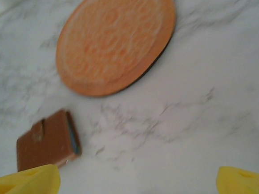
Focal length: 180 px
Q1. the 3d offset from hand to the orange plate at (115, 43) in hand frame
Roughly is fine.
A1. Approximately 36 mm to the left, 49 mm up and 209 mm forward.

